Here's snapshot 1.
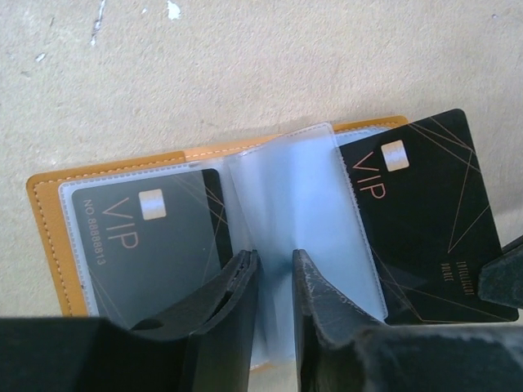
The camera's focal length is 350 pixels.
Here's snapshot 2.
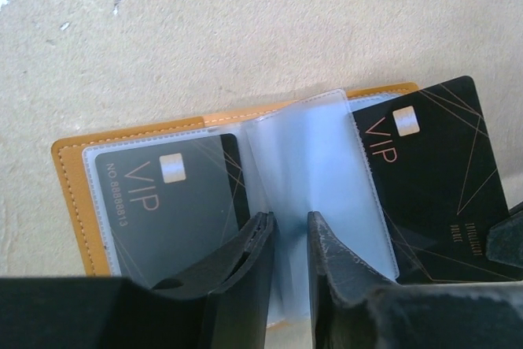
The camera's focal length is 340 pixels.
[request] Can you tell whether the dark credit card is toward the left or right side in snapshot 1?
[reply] right
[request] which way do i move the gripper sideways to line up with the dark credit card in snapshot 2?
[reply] right
